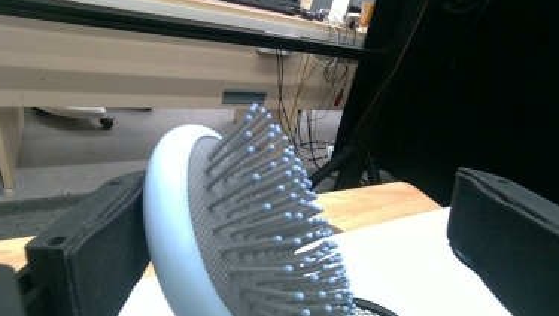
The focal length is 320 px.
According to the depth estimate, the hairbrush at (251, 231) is 7.0 cm from the camera.
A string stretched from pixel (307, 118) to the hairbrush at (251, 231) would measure 172.3 cm.
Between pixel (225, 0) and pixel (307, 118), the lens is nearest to pixel (225, 0).
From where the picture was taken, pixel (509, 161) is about 117.2 cm away.
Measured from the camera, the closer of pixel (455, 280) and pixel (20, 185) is pixel (455, 280).
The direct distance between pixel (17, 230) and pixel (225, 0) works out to 113.3 cm.
